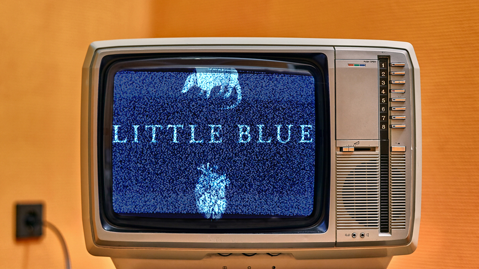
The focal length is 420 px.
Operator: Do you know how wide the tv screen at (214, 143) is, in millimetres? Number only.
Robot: 313
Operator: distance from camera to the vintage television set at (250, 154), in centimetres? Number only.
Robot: 58.8
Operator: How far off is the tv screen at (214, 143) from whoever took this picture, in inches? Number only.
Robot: 23.1
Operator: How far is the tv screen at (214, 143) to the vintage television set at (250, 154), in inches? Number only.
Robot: 2.1
